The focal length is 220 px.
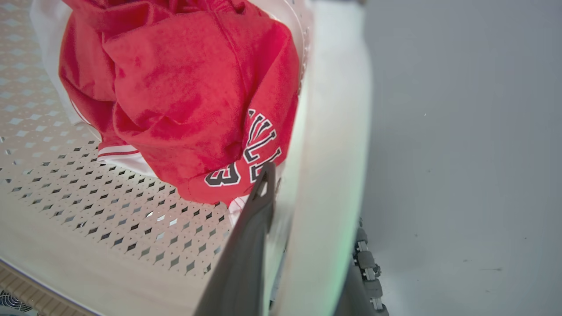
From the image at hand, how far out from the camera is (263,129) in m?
0.157

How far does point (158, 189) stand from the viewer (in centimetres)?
23.6
